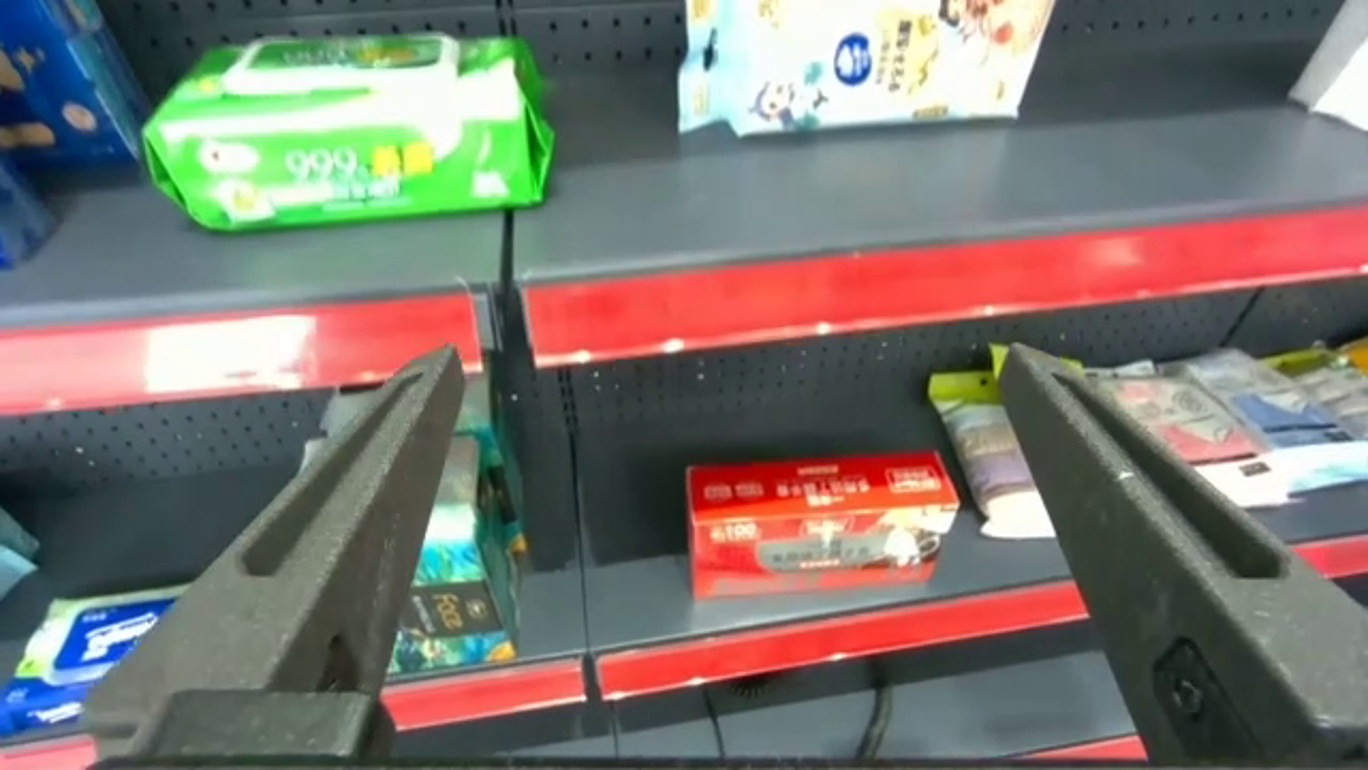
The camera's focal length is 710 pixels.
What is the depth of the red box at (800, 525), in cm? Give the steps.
Real size ≈ 23.8 cm
Edges: (690, 533), (956, 514)
Apparent size = √((956 - 690)² + (533 - 514)²) = 267 px
Depth = focal length × real size / apparent size = 710 × 23.8 / 267 = 63.3 cm
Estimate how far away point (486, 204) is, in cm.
40.1
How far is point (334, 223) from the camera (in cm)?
39.8
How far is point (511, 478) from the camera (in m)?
0.705
